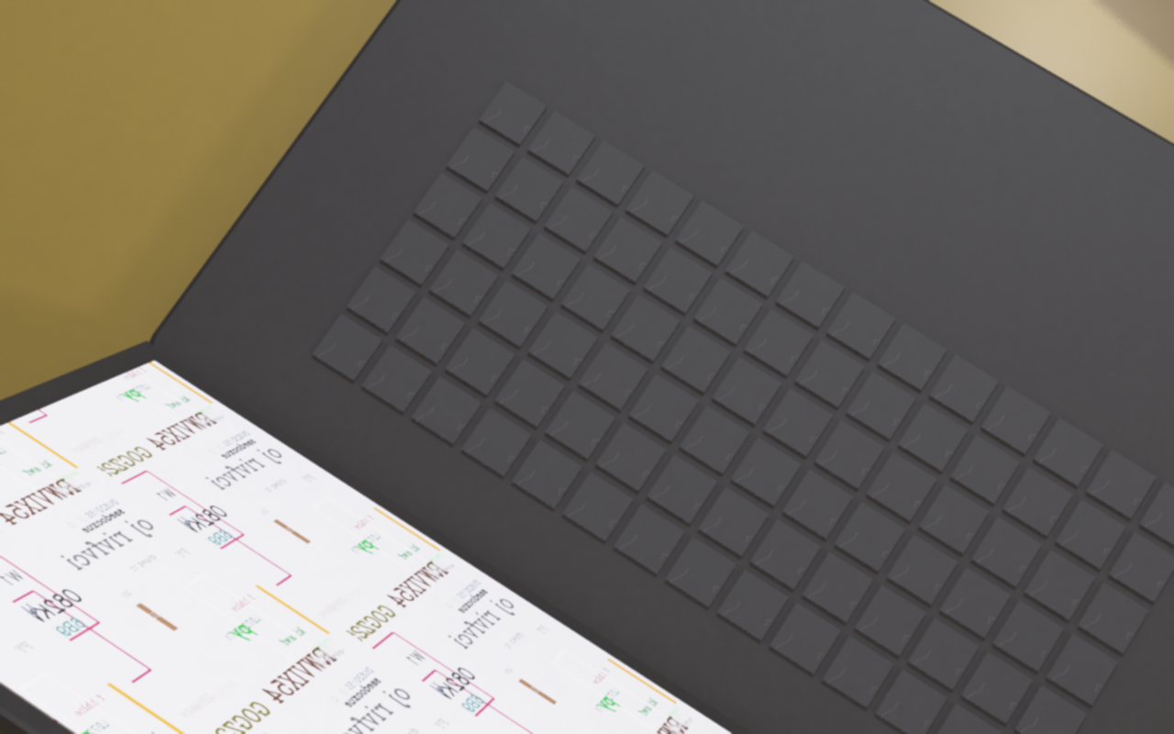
Question: Estimate the distance from the camera to the laptop at pixel (633,402).
A. 1.269 meters
B. 0.798 meters
Answer: B

Question: At what distance from the camera does the surface at (1102,423) appear?
A. 0.795 meters
B. 0.447 meters
Answer: A

Question: What's the distance between the laptop at pixel (633,402) and the surface at (684,130)?
A. 0.043 meters
B. 0.093 meters
C. 0.438 meters
D. 0.202 meters
Answer: B

